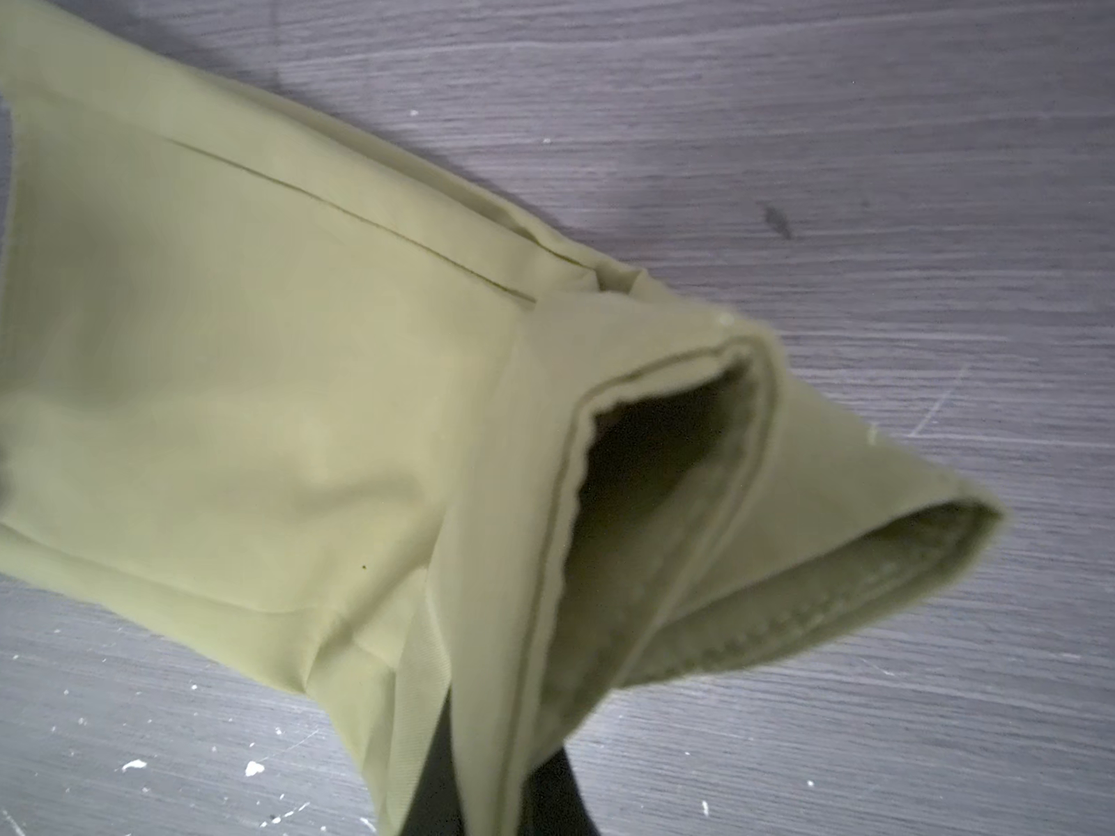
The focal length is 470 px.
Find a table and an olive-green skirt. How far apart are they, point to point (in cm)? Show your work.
Table: at (946, 180), depth ≈ 15.4 cm
Olive-green skirt: at (236, 405), depth ≈ 19.6 cm
Offset in the image plane ≈ 26.7 cm
Depth offset = 19.6 − 15.4 = 4.2 cm
Straight-line distance = √(offset in the image plane² + depth offset²) = √(26.7² + 4.2²) = 27.0 cm
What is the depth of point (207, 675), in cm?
23.5
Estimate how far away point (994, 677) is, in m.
0.17
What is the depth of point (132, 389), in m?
0.20
